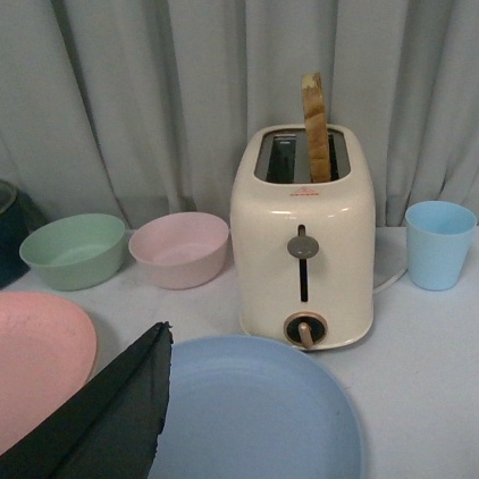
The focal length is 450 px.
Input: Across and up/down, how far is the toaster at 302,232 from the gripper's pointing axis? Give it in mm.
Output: 8 millimeters to the left; 116 millimeters down.
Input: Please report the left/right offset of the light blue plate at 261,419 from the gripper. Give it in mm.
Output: 41 millimeters to the left.
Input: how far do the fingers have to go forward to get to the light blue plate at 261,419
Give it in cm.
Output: 16.3 centimeters.
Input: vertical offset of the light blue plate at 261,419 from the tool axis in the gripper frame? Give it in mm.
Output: 254 millimeters down.
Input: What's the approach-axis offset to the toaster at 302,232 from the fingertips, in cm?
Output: 23.2 centimeters.
